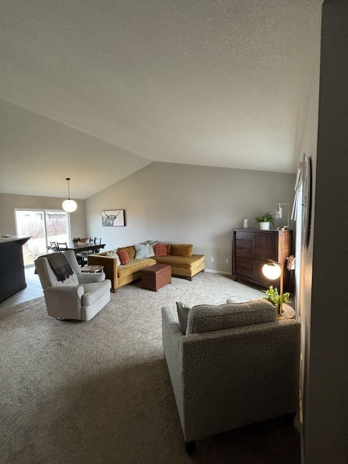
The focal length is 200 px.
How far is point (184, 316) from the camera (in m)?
1.585
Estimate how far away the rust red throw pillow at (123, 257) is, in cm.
464.1
